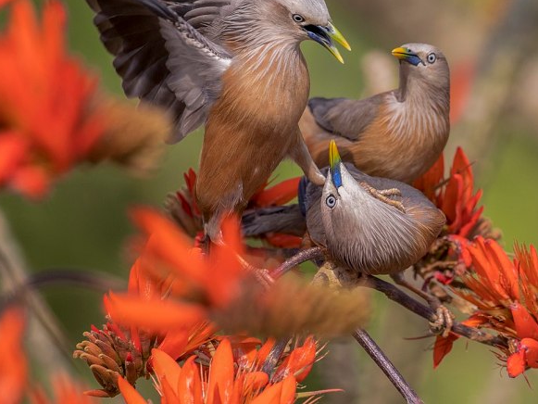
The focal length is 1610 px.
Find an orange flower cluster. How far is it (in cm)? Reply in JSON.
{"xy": [224, 288], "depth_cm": 54.8}
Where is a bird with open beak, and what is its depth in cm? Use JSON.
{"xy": [195, 39], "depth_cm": 68.0}
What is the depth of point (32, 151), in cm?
54.2
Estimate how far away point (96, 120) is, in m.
0.545
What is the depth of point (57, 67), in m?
0.537
